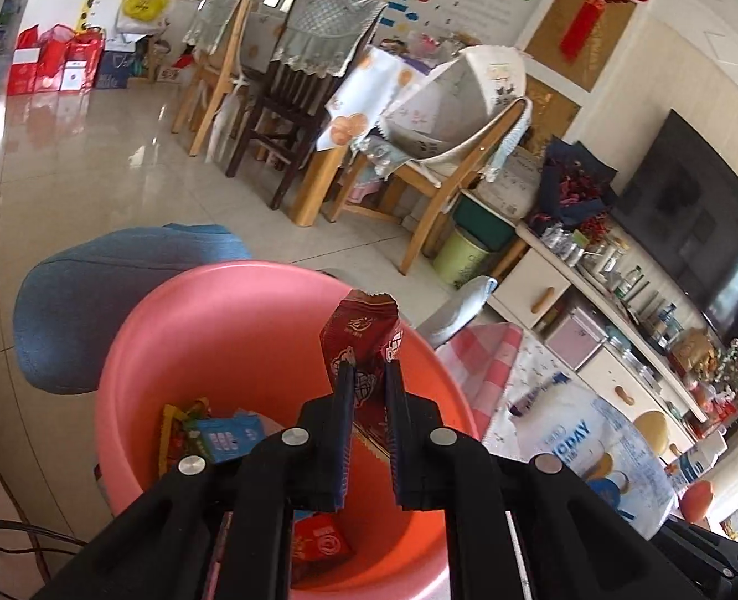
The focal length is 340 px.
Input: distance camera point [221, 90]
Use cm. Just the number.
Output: 124.0
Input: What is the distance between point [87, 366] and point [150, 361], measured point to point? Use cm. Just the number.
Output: 11.0
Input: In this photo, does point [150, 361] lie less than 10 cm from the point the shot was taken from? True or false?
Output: false
